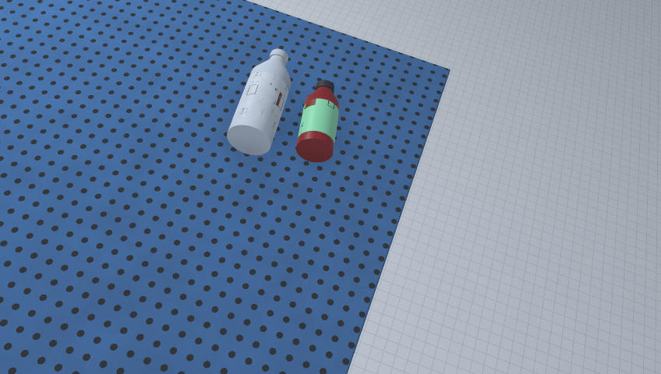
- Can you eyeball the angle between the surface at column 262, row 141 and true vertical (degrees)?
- 0 deg.
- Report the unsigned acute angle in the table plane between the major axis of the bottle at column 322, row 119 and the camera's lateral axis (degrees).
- 83 deg.
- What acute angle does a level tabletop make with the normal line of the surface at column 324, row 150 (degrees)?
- 0 deg.
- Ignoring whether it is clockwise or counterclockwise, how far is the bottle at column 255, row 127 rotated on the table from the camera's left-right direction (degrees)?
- 79 deg.
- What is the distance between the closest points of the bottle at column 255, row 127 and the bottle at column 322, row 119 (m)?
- 0.03 m.
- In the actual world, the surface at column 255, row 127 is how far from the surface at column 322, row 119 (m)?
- 0.10 m.
